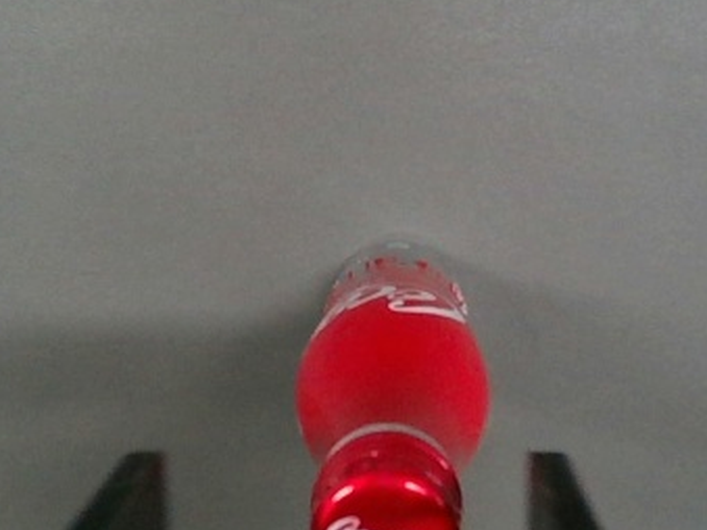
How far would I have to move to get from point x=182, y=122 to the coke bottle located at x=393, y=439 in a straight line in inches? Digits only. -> 7.6
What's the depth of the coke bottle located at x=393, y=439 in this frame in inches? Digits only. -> 6.3
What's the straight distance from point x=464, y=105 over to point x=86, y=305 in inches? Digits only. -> 6.7
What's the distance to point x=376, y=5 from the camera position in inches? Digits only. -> 12.0
